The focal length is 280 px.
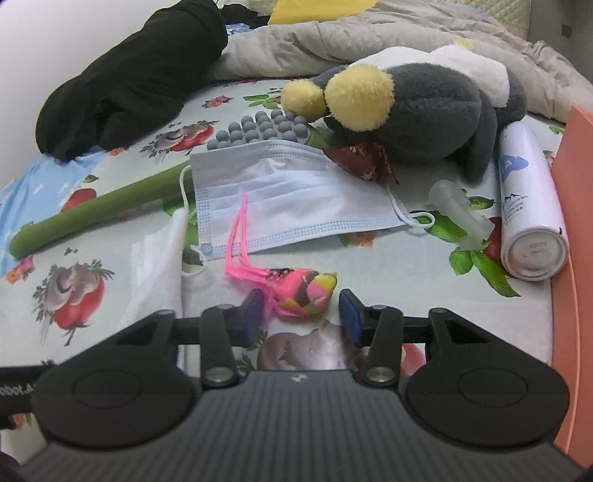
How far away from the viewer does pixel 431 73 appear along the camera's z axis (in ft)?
0.556

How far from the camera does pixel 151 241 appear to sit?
0.669 feet

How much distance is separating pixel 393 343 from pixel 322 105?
0.752 ft

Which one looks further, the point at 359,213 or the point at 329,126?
the point at 329,126

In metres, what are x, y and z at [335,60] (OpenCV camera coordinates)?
(0.066, -0.323, 0.450)

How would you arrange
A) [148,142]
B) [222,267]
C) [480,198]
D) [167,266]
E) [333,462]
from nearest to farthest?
[333,462] < [167,266] < [222,267] < [480,198] < [148,142]

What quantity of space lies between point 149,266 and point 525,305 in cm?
28.9

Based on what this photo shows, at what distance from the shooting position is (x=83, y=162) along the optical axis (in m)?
0.357

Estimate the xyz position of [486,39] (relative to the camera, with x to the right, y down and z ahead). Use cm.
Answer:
(50.0, -51.2, 47.4)

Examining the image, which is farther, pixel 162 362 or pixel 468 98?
pixel 468 98

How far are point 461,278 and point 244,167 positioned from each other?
19.3 cm

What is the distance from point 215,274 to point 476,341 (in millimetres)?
175

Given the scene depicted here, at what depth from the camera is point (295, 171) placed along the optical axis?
8.66 inches

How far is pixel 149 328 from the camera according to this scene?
7.5cm

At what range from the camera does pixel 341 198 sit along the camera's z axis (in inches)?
8.25

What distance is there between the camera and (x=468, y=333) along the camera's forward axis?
0.070 metres

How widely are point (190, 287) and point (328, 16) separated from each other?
1.493m

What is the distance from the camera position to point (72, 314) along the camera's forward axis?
172mm

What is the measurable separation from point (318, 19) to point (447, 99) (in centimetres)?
138.8

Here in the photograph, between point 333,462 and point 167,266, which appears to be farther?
point 167,266

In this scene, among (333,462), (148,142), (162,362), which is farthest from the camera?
(148,142)

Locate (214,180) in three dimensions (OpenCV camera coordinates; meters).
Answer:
(-0.072, -0.041, 0.219)

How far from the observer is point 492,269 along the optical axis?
0.575 ft
